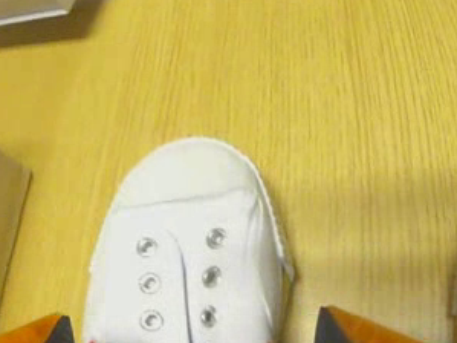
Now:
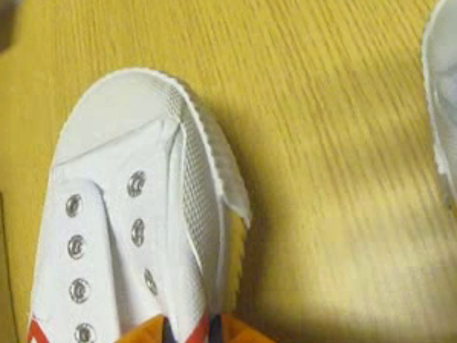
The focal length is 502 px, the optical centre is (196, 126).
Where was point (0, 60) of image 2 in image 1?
[72, 46]
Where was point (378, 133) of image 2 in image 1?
[415, 236]
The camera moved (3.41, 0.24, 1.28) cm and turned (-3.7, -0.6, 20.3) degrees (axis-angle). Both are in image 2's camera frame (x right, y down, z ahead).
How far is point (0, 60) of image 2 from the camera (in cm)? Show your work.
Match in image 1: (72, 46)
Lens distortion: too large to triangulate
Depth by eye ≈ 34.9 cm
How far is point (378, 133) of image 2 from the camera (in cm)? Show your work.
Match in image 1: (415, 236)
Lens distortion: too large to triangulate
Depth by eye ≈ 19.1 cm
